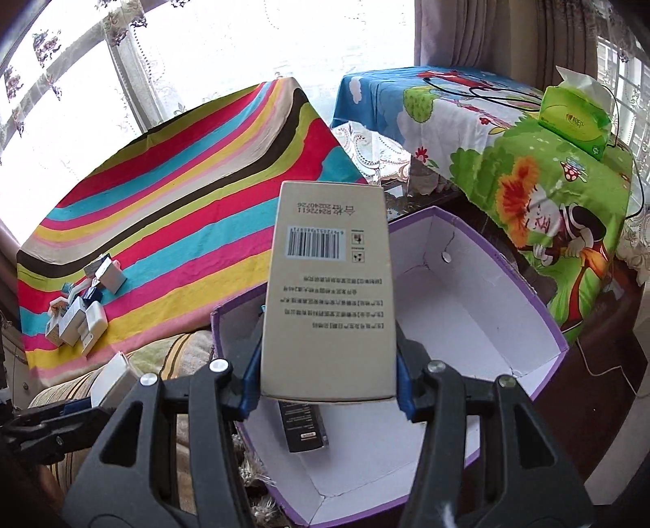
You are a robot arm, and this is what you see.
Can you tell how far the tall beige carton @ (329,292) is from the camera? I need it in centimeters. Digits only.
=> 9
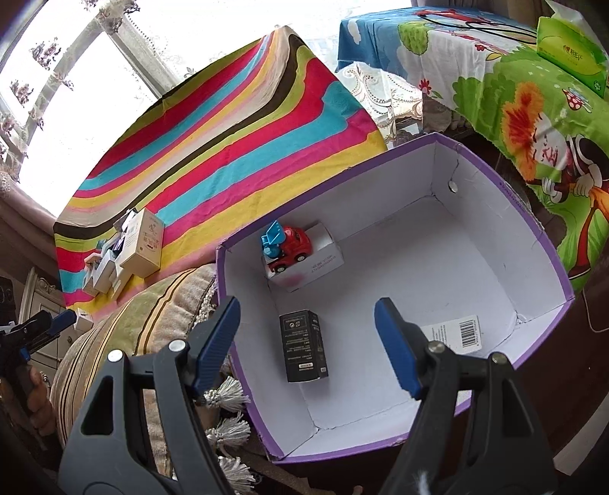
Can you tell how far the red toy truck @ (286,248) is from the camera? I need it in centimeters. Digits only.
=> 24
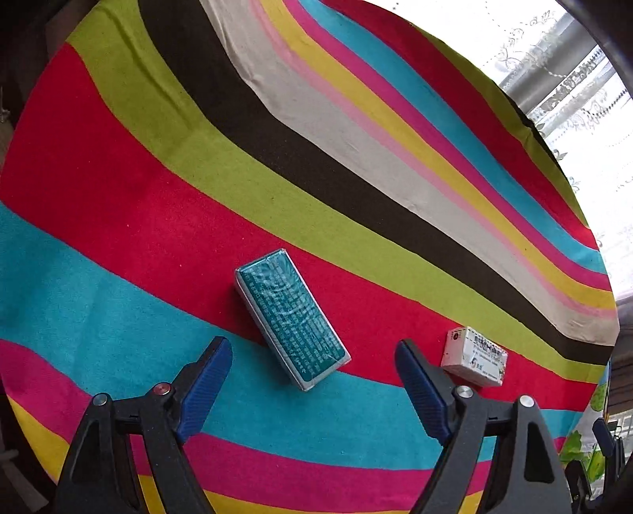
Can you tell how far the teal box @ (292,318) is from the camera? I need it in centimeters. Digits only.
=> 12
